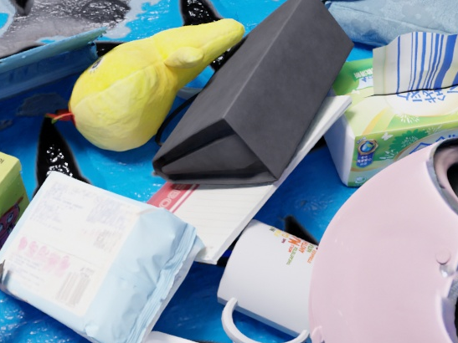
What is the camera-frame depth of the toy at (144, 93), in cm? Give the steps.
Edges: (225, 19), (105, 150)
True size across the line of sight ≈ 17.4 cm
Apparent size = sqrt((225 - 105)^2 + (150 - 19)^2) = 178 px
Focal length ≈ 770 px
Depth = focal length * true size / apparent size = 770 * 17.4 / 178 = 75.3 cm
